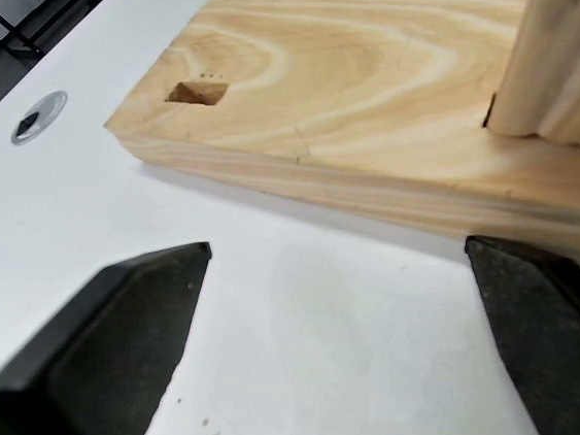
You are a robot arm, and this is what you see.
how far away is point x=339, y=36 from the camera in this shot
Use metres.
approximately 0.123 metres
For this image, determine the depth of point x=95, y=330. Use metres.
approximately 0.057 metres
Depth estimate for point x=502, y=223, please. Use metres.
approximately 0.082 metres
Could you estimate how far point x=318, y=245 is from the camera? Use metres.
approximately 0.123 metres
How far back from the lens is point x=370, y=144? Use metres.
approximately 0.098 metres
